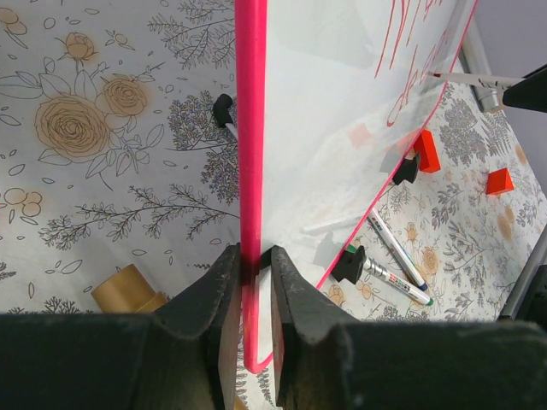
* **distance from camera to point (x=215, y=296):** 9.0 centimetres.
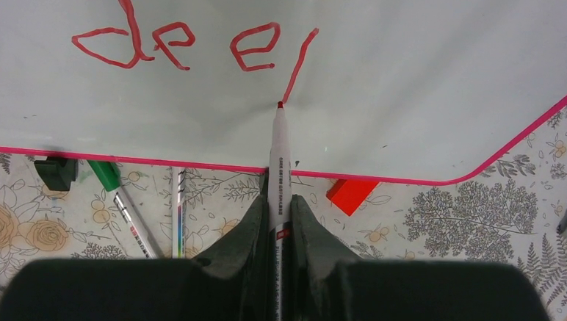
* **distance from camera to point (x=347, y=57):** 15.8 centimetres.
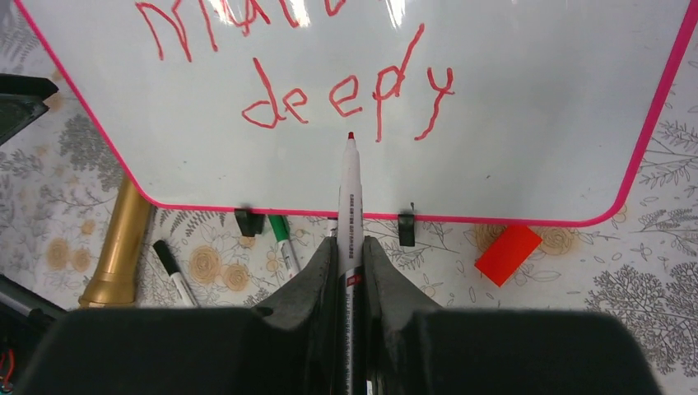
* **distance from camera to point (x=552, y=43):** 19.0 centimetres.
